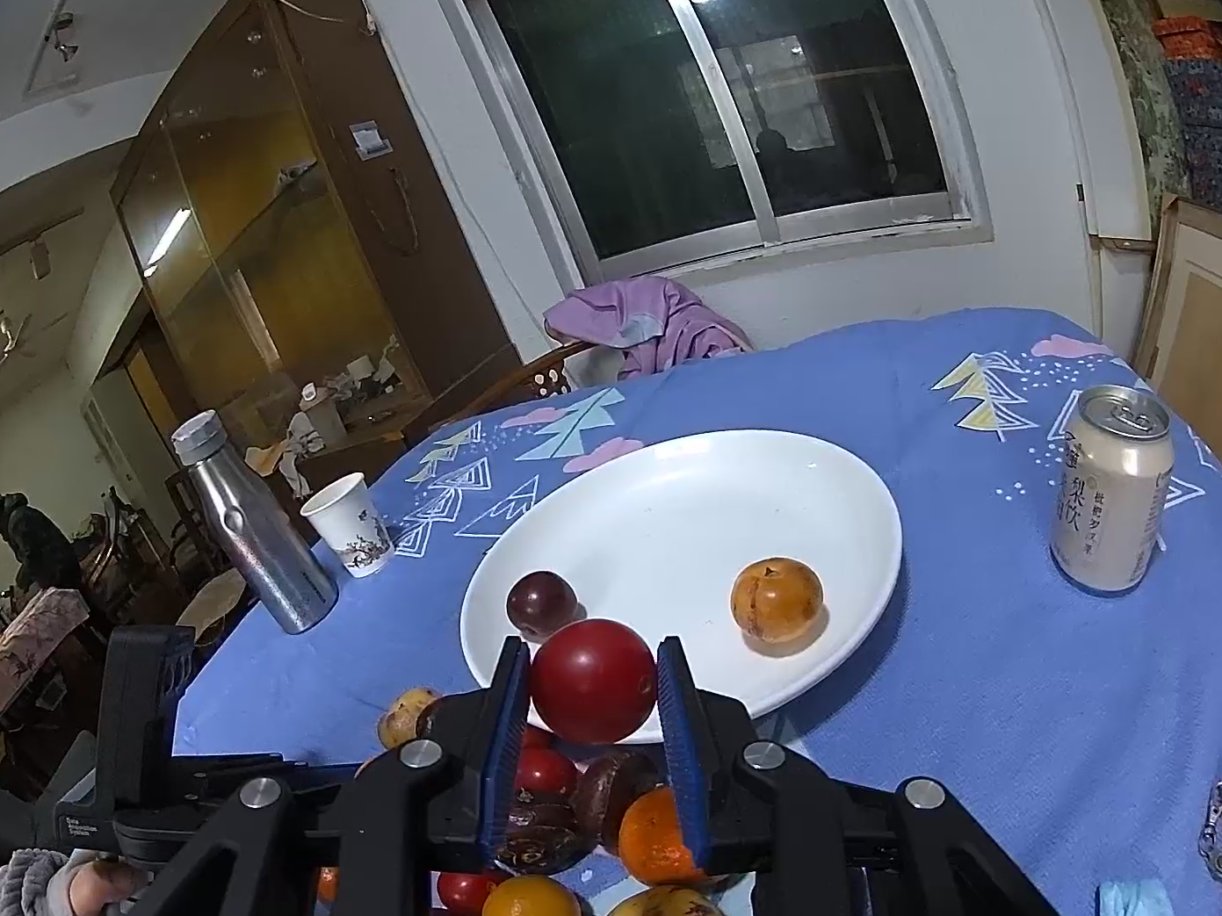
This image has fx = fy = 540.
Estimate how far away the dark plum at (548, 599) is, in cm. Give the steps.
True span ≈ 4.0 cm
Opposite edges: (511, 623), (570, 586)
Span in pixels = √((570 - 511)² + (623 - 586)²) = 70 px
Depth = focal length × true span / span in pixels = 540 × 4.0 / 70 = 30.9 cm
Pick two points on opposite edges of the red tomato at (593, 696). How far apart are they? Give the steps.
True span ≈ 3.0 cm
Opposite edges: (593, 618), (593, 744)
Span in pixels = 744 - 618 = 126 px
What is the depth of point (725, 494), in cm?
37.1
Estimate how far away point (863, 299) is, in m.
1.153
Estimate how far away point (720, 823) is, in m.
0.066
